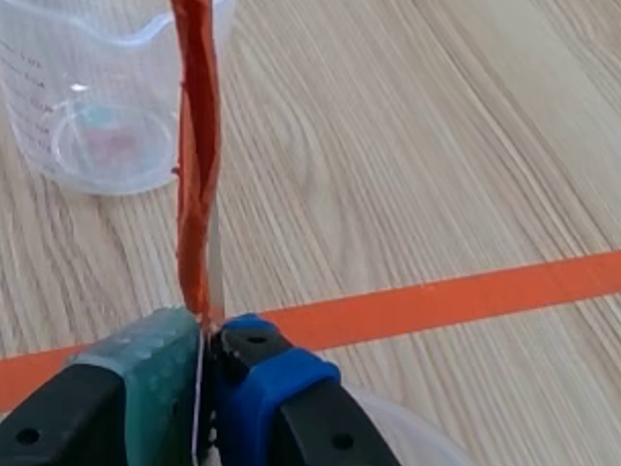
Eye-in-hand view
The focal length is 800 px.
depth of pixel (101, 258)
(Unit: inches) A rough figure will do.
The camera is 11 inches from pixel (101, 258).

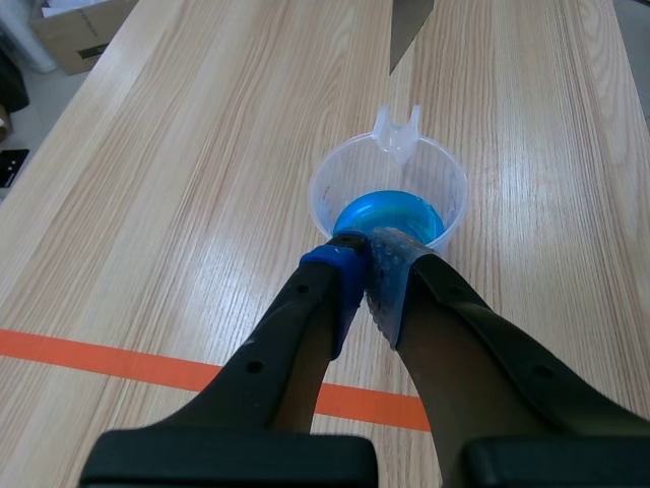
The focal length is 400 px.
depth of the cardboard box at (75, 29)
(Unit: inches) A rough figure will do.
The camera is 72 inches from the cardboard box at (75, 29).

